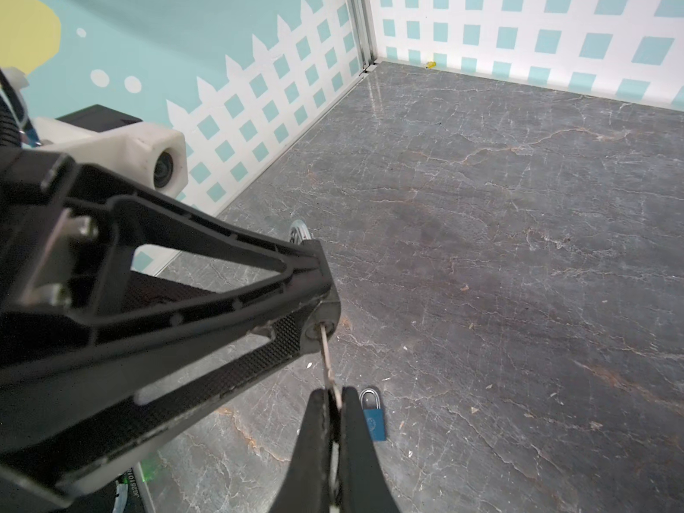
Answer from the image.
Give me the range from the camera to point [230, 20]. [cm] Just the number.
44.9
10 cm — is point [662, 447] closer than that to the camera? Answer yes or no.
no
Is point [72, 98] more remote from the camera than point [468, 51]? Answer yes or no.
no
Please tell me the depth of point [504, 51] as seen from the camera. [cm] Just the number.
48.0
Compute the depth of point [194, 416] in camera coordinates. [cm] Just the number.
9.2
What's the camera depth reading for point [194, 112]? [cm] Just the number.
47.3
